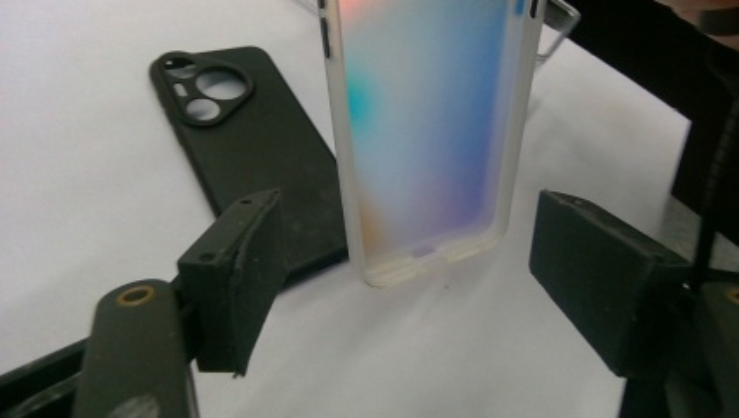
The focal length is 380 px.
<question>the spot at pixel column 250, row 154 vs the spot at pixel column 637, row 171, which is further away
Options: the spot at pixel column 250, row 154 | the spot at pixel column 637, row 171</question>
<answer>the spot at pixel column 637, row 171</answer>
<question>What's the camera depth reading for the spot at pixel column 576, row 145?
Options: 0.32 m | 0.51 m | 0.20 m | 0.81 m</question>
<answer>0.32 m</answer>
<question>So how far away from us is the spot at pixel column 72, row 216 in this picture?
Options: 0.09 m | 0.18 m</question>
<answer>0.18 m</answer>
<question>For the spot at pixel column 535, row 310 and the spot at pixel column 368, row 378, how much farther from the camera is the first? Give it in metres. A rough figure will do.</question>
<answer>0.05 m.</answer>
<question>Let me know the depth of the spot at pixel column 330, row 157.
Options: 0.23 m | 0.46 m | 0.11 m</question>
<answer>0.23 m</answer>
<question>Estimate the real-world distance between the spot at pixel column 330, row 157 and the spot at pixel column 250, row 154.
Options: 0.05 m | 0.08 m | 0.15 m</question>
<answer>0.05 m</answer>
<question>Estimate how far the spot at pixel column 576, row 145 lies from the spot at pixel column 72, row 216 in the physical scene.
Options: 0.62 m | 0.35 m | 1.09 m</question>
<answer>0.35 m</answer>
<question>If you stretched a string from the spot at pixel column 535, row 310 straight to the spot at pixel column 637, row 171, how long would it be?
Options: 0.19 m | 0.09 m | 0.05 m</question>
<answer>0.19 m</answer>
